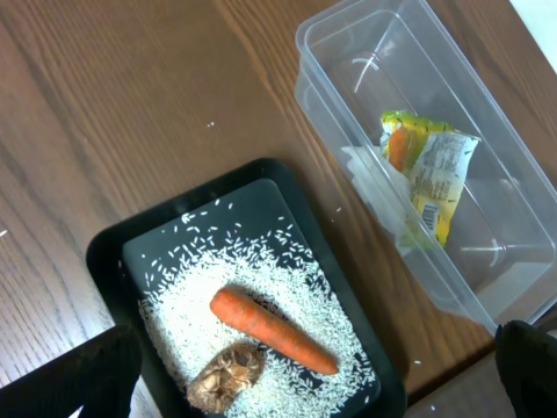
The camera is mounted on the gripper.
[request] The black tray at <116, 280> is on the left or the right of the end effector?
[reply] left
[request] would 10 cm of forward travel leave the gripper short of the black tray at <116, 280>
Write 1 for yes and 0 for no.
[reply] 1
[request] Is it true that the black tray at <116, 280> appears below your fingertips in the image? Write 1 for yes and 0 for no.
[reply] 0
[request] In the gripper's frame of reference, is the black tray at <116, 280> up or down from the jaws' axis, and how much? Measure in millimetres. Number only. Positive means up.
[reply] -132
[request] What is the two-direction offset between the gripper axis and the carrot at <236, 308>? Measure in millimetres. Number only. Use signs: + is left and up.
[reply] 73, -152
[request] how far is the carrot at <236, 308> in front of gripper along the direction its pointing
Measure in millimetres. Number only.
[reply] 189
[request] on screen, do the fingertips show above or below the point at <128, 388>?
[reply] above
